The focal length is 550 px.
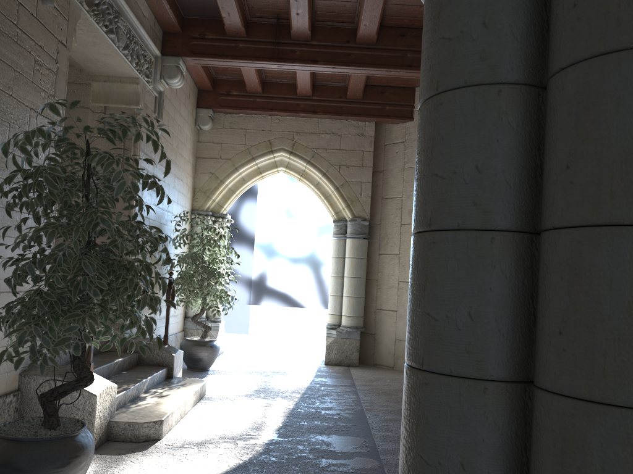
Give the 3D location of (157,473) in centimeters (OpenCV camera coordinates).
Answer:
(-76, 101, 262)

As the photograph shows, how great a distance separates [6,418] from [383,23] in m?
4.26

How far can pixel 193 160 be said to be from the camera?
6.44 metres

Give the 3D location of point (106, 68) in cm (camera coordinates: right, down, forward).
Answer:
(-164, -152, 428)

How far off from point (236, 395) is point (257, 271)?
13.3 ft

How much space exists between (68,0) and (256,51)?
2.05 meters

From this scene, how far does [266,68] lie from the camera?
16.8 feet

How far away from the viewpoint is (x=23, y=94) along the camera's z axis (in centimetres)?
276

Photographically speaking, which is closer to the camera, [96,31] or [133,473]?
[133,473]

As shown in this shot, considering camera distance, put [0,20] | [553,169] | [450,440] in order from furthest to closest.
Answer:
[0,20] → [450,440] → [553,169]

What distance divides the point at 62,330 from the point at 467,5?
1.90 m

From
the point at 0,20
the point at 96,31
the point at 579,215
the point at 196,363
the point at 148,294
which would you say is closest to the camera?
the point at 579,215

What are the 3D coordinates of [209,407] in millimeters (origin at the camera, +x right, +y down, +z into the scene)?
(-788, 1064, 4026)

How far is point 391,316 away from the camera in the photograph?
6.48 meters

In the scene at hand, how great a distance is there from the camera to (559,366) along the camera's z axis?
757 millimetres

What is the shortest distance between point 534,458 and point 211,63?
4.96m

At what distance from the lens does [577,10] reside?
77 cm

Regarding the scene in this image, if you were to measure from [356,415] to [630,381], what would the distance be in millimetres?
3506

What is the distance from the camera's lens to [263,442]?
10.6 ft

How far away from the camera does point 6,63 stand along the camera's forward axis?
260 centimetres

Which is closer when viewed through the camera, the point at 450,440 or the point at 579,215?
the point at 579,215

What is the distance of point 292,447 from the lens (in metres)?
3.17

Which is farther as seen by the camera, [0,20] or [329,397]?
[329,397]
